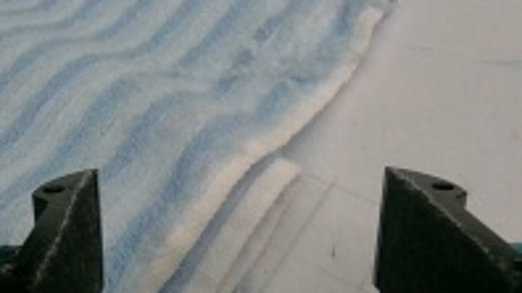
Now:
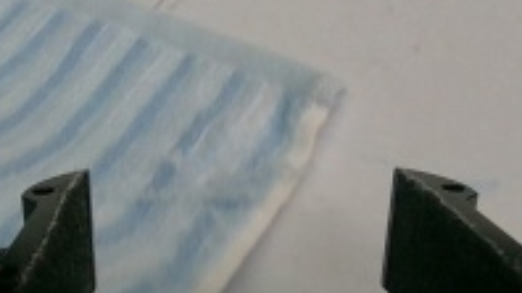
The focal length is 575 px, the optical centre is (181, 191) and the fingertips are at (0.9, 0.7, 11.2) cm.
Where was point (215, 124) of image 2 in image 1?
[284, 25]
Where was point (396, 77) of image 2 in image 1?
out of view
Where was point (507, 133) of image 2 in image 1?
out of view
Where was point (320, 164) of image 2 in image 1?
[375, 52]
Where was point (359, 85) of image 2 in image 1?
out of view
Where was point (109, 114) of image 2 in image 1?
[191, 24]
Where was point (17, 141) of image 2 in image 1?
[113, 47]
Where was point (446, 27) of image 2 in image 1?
out of view
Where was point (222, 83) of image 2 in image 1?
out of view
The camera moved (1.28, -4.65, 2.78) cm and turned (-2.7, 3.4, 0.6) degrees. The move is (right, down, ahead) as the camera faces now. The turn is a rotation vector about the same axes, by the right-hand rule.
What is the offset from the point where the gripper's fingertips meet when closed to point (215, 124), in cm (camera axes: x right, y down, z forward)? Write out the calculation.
Same point in image 1: (284, 25)
Lens distortion: small
With the camera's turn undone = (284, 25) rotated by (2.7, -3.4, -0.6) degrees = (248, -4)
Shift in y = -4 − 124 = -128 px
Pixels from centre = -4 − 191 = -195 px
Depth = (focal length × move down − pixels from centre × move ahead) ÷ shift = (575 × (-4.65) − (-195) × 2.78) ÷ (-128) = (-2673.75 − (-542.1)) ÷ (-128) = -2131.65 ÷ (-128) = 16.7 cm
Right of the camera = (x − centre x) × depth ÷ focal length = (215 − 181) × 16.7 ÷ 575 = 1.0 cm
Down from the camera = (y − centre y) × depth ÷ focal length = (124 − 191) × 16.7 ÷ 575 = -1.9 cm
Offset = (right, down, depth) − fingertips = (1.0, -1.9, 16.7) − (0.9, 0.7, 11.2) = (0.1, -2.6, 5.5) cm
If I closed now, would that point be between the fingertips? no
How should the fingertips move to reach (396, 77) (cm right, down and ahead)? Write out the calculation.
Same point in image 1: out of view, so can't triangulate
Estimated depth ≈ 16.8 cm
Right of the camera = (x − centre x) × depth ÷ focal length = (396 − 181) × 16.8 ÷ 575 = 6.3 cm
Down from the camera = (y − centre y) × depth ÷ focal length = (77 − 191) × 16.8 ÷ 575 = -3.3 cm
Offset = (right, down, depth) − fingertips = (6.3, -3.3, 16.8) − (0.9, 0.7, 11.2) = (5.4, -4.0, 5.6) cm
If I closed now, would that point be between the fingertips? no
